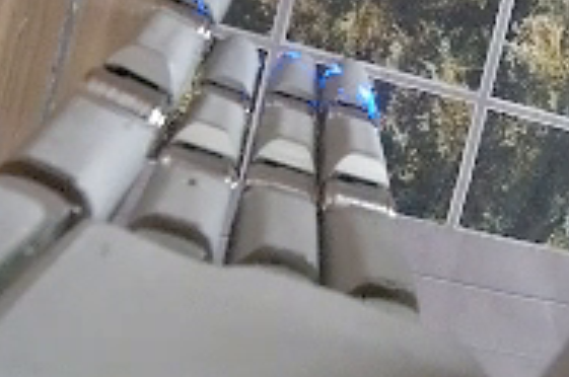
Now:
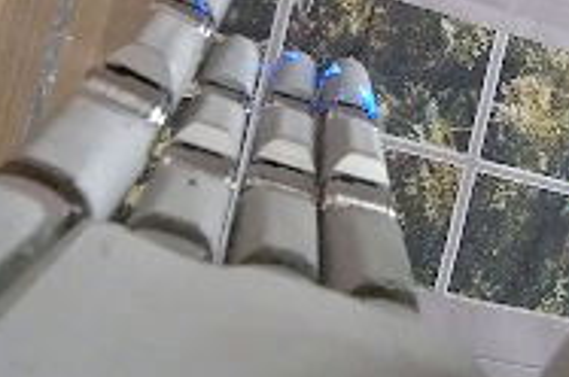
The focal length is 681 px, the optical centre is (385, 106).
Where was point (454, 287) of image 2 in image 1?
[465, 220]
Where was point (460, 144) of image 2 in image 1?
[472, 82]
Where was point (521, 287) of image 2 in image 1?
[530, 221]
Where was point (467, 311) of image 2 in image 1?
[476, 246]
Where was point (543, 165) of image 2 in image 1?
[553, 104]
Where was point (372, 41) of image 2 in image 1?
out of view
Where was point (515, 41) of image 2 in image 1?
out of view
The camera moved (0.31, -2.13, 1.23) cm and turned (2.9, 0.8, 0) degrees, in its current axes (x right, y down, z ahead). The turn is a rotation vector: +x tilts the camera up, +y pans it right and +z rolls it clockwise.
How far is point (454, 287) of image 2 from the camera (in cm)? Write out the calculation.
Same point in image 1: (465, 220)
Lens distortion: small, but non-square pixels can throw off triangulation
Depth by eye ≈ 63.1 cm
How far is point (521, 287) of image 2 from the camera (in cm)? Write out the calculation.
Same point in image 1: (530, 221)
Lens distortion: small, but non-square pixels can throw off triangulation
Depth by eye ≈ 64.5 cm
